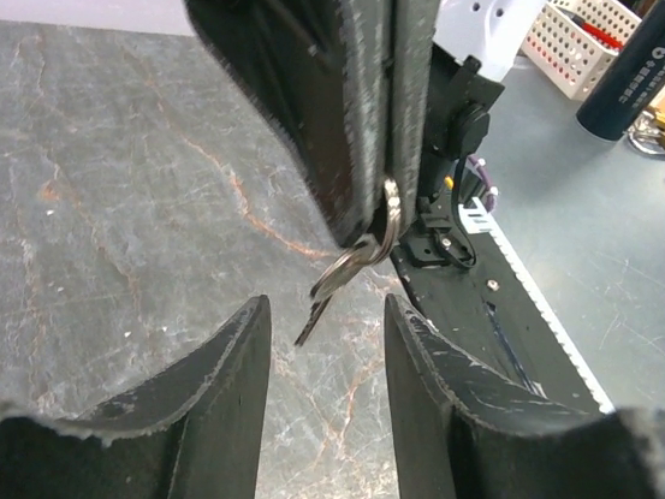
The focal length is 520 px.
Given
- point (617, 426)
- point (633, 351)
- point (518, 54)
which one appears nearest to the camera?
point (617, 426)

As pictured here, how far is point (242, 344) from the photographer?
0.104 m

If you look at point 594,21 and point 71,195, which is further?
point 594,21

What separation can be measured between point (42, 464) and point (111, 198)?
1.345 ft

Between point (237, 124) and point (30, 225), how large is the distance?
0.217 metres

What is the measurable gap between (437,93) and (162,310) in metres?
0.265

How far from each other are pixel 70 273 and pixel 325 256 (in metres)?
0.192

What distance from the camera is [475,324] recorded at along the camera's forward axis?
43.0 cm

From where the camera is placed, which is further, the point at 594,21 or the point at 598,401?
the point at 594,21

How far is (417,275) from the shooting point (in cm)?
44.9

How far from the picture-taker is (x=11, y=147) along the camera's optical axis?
0.420 m

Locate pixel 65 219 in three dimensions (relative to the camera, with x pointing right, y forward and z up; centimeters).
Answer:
(-20.1, 38.9, 2.3)

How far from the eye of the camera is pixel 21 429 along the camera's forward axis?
0.035 meters

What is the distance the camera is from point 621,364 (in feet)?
1.455

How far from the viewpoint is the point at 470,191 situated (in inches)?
21.56

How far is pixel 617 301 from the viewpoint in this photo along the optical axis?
0.497m

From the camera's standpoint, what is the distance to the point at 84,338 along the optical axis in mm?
333

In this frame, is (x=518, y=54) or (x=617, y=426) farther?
(x=518, y=54)

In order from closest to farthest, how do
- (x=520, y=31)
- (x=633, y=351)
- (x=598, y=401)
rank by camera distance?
1. (x=520, y=31)
2. (x=598, y=401)
3. (x=633, y=351)

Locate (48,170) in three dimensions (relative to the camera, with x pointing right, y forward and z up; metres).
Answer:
(-0.229, 0.416, 0.064)

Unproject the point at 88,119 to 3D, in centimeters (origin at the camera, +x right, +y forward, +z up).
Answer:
(-22.1, 46.6, 11.7)

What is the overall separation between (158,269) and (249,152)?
0.164 metres

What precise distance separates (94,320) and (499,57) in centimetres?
34.6
